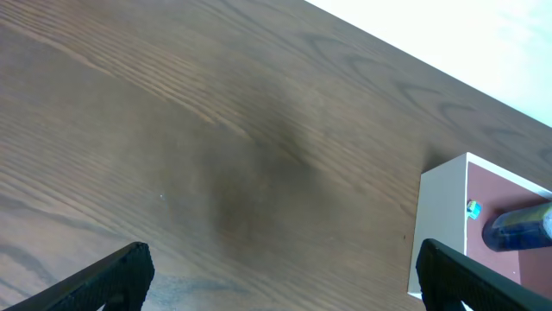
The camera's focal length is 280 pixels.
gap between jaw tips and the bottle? 0.428 meters
